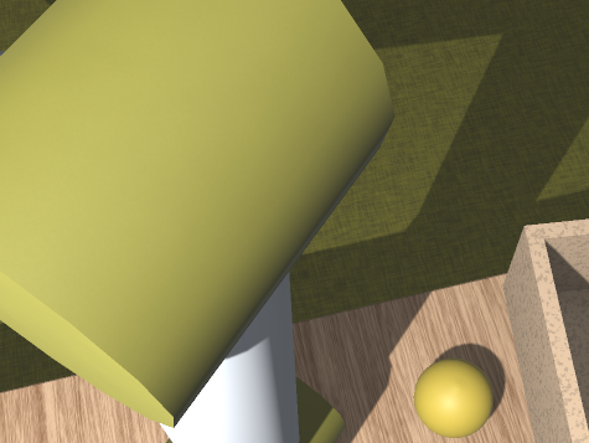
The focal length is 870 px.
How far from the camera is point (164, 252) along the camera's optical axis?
21.3 cm

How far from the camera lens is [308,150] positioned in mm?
237

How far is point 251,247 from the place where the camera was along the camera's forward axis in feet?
0.75

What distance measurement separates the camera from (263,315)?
311 mm

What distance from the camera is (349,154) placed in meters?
0.25

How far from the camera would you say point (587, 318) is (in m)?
0.78

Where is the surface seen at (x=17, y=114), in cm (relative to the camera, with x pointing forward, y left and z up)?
(21.5, 6.6, 2.5)

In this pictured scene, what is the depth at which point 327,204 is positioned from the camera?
0.26 metres

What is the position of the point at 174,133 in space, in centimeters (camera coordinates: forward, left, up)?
(21.7, 2.9, 2.1)

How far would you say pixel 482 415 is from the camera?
27.52 inches

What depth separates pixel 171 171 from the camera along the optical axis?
21.4cm
